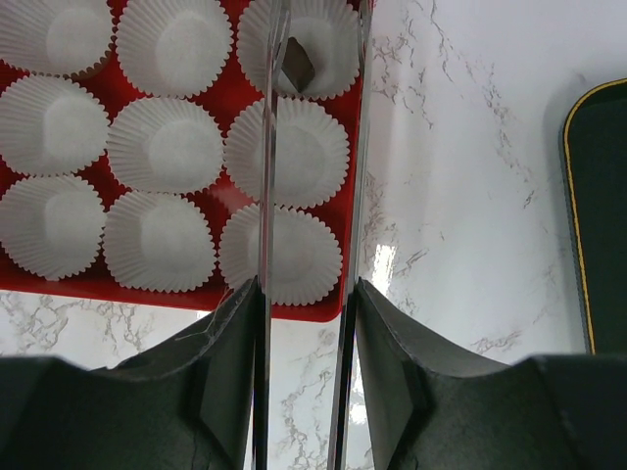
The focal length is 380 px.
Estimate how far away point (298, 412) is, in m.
0.296
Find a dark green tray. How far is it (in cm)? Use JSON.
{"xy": [595, 129], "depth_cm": 25.3}
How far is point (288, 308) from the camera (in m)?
0.239
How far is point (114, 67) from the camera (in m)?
0.256
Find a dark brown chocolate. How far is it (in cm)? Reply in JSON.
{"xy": [299, 70], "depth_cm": 23.7}
